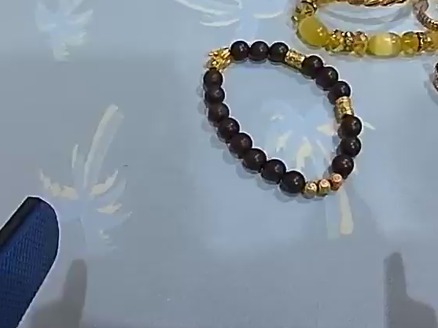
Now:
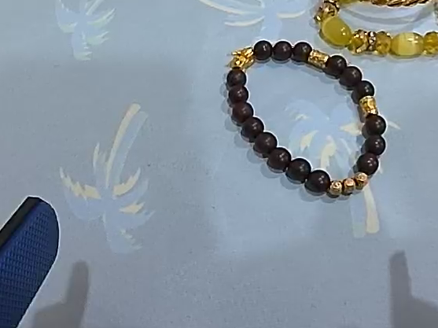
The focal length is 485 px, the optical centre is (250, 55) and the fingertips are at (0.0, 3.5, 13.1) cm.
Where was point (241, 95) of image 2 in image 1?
[217, 96]
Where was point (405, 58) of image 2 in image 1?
[382, 59]
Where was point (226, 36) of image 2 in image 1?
[203, 36]
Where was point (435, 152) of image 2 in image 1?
[411, 153]
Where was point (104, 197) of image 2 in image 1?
[82, 197]
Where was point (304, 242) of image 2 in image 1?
[278, 243]
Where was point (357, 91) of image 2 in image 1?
[333, 92]
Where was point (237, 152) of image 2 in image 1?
[212, 152]
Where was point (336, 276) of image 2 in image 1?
[310, 277]
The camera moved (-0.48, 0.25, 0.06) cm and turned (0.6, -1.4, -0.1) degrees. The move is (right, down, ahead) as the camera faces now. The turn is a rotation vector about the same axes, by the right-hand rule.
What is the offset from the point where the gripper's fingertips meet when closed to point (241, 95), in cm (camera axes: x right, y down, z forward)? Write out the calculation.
In image 1: (217, 96)
Lens distortion: small
Without the rotation = (217, 96) rotated by (-0.6, 1.4, 0.1) degrees = (229, 101)
Parallax in x = 229 - 241 = -12 px
Pixels from centre = 229 - 250 = -21 px
Depth = (focal length * move right - pixels from centre * move ahead) / parallax = (485 * (-0.48) - (-21) * 0.06) / (-12) = (-232.8 - (-1.26)) / (-12) = -231.54 / (-12) = 19.3 cm
Right of the camera = (x - centre x) * depth / focal length = (241 - 250) * 19.3 / 485 = -0.4 cm
Down from the camera = (y - centre y) * depth / focal length = (95 - 55) * 19.3 / 485 = 1.6 cm
From the fingertips = (right, down, depth) - fingertips = (-0.4, 1.6, 19.3) - (0.0, 3.5, 13.1) = (-0.4, -1.9, 6.2) cm
If I closed now, would that point be between the fingertips? no
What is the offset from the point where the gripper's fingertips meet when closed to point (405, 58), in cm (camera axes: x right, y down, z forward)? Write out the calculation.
In image 1: (382, 59)
Lens distortion: too large to triangulate
Depth ≈ 19.5 cm
Right of the camera ≈ 6.5 cm
Down from the camera ≈ 0.1 cm
From the fingertips = (right, down, depth) - fingertips = (6.5, 0.1, 19.5) - (0.0, 3.5, 13.1) = (6.5, -3.4, 6.4) cm
If I closed now, would that point be between the fingertips? no
